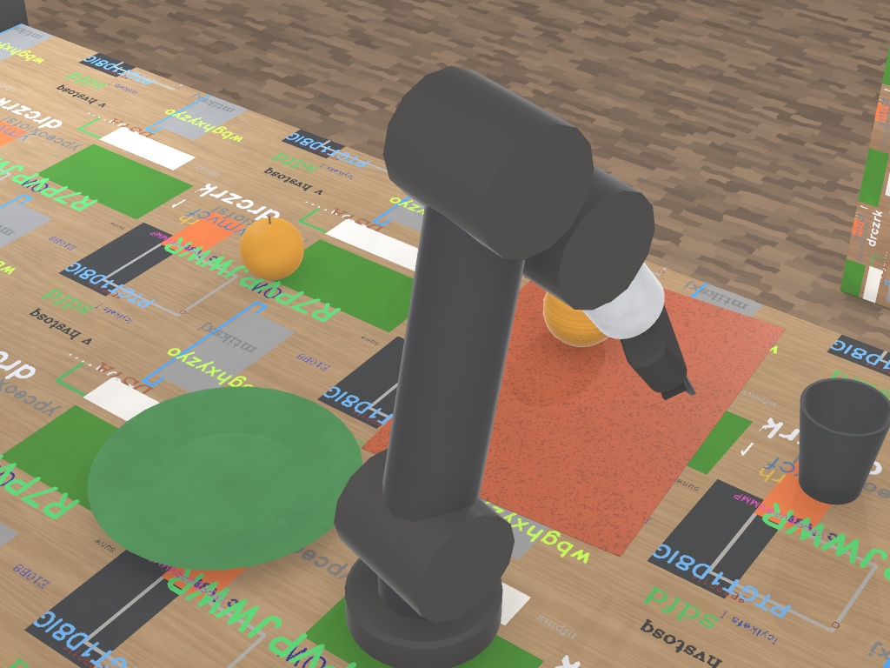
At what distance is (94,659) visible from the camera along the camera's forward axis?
46.72 inches

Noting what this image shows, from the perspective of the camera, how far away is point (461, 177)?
3.154 ft

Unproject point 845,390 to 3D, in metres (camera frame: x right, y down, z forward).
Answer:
(0.366, 0.052, 1.343)

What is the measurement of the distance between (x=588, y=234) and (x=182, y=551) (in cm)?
46.9

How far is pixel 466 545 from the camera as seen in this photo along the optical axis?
112.2cm

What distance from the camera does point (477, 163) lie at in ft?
3.127

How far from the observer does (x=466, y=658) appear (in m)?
1.180

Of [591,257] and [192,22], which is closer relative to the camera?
[591,257]

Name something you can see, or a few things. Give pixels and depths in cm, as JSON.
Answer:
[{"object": "cup", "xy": [834, 453], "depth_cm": 129.5}]

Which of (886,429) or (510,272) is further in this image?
(886,429)

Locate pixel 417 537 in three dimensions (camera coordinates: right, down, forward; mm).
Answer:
(-21, 154, 1113)

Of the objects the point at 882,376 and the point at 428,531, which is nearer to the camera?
the point at 428,531

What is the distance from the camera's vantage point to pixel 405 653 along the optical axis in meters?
1.163

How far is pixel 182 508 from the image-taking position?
52.12 inches

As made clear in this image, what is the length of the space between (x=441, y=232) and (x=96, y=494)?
0.489 meters

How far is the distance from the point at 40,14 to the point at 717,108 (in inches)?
69.05

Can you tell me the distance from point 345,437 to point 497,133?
1.650ft

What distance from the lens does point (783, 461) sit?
4.551 ft
